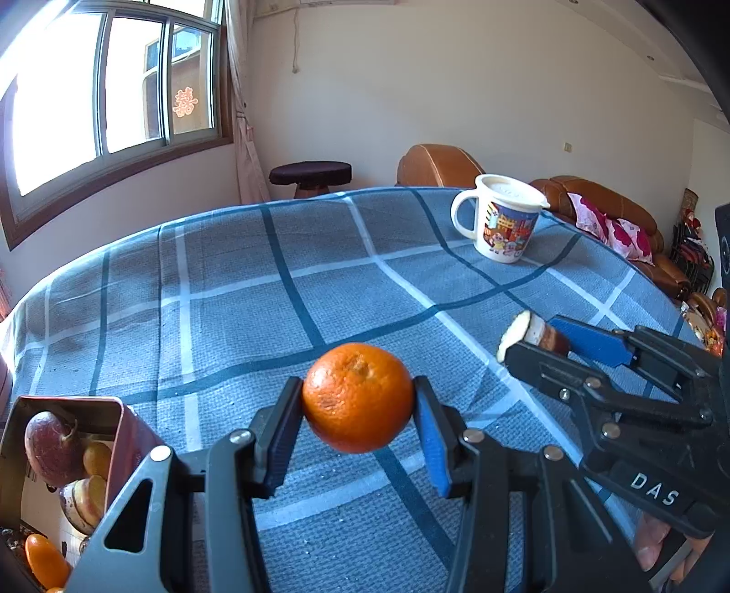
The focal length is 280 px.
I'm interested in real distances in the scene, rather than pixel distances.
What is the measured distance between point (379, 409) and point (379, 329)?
0.127m

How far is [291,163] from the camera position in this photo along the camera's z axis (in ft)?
6.904

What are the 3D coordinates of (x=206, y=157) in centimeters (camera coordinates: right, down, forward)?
(-101.5, -105.0, 147.6)

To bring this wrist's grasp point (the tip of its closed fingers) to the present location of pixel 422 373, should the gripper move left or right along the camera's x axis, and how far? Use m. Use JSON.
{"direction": "right", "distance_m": 0.046}

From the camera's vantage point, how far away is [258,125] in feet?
6.168

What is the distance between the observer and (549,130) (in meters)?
1.651

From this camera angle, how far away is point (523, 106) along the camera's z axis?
1575 millimetres

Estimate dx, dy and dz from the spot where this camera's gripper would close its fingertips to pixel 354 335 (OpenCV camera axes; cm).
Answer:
(-0.1, -1.7, 8.6)

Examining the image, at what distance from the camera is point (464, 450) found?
2.82 inches

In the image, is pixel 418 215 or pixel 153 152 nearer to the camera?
pixel 418 215

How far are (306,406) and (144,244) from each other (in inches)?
11.13

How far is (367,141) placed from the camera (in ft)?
6.483

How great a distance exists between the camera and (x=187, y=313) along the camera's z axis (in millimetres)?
218

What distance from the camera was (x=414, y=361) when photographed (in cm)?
19.6

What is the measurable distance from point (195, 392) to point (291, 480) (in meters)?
0.094

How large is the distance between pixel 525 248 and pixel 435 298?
8.15 inches

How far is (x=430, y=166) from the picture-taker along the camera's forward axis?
1.145 metres

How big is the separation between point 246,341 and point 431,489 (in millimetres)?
165

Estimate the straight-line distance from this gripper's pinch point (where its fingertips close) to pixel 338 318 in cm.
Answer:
10.6

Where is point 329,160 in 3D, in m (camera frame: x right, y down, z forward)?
(-0.229, -1.276, 2.093)

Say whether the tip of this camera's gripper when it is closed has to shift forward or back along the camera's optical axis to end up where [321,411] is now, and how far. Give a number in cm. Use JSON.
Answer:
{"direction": "back", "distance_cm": 3.3}

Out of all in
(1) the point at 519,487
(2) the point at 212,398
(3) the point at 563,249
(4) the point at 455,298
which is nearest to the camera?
(1) the point at 519,487

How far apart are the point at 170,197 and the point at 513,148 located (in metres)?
2.615

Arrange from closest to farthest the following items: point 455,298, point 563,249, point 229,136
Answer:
point 455,298, point 563,249, point 229,136

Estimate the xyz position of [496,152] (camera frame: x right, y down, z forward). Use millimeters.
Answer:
(1202, -1378, 1893)

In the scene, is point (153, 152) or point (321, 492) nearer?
point (321, 492)

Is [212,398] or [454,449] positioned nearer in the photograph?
[454,449]
